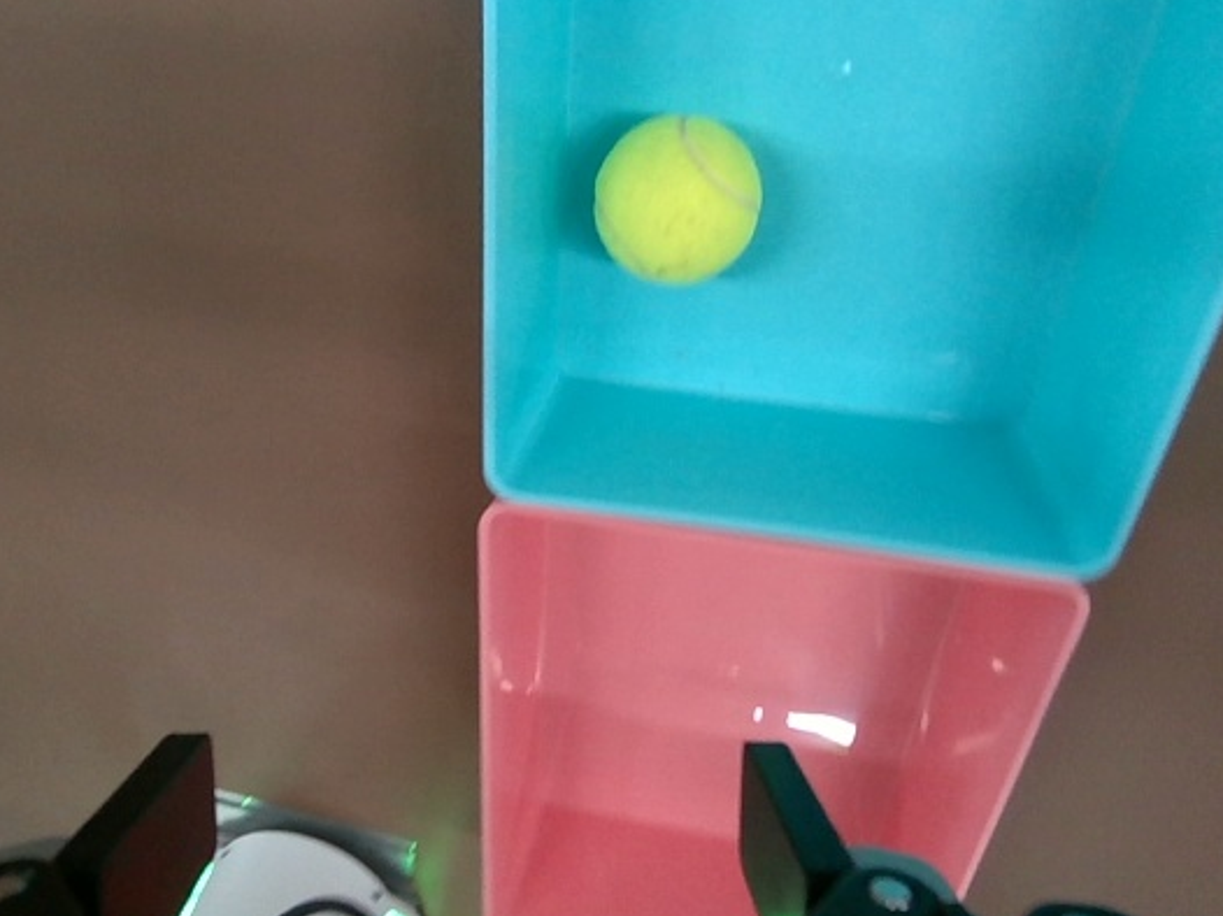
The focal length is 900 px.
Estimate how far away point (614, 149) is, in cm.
34.8
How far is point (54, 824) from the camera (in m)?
0.718
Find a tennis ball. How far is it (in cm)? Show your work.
Pixel: (680, 196)
Edge pixels: (594, 199), (763, 199)
Size in the image = 763 − 594 = 169 px
Physical size ≈ 6.4 cm
Depth = focal length × physical size ÷ size in the image = 900 × 6.4 ÷ 169 = 34.1 cm
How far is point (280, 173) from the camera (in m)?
0.415
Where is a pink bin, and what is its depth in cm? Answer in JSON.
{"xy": [519, 803], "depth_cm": 54.0}
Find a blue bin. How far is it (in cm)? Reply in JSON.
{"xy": [519, 224], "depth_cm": 33.4}
